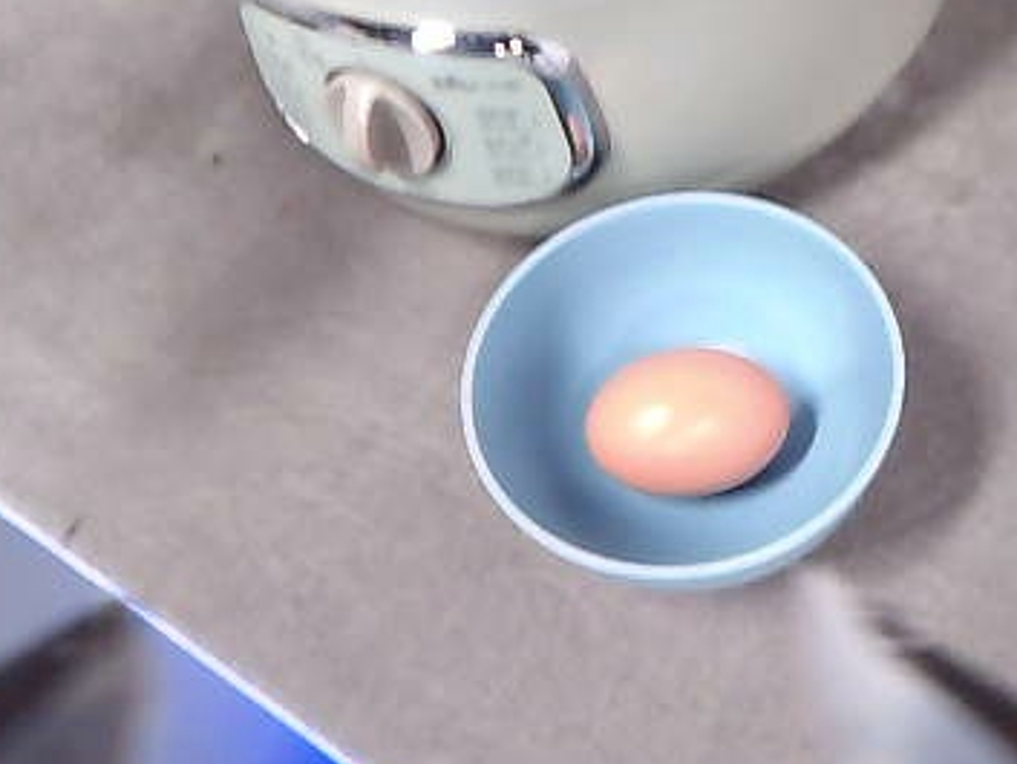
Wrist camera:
1. Find the true width of the egg.
[A] 3.3cm
[B] 5.7cm
[C] 16.8cm
[D] 9.8cm
B
2. At what distance from the camera does the egg appear?
[A] 18.1cm
[B] 36.5cm
B
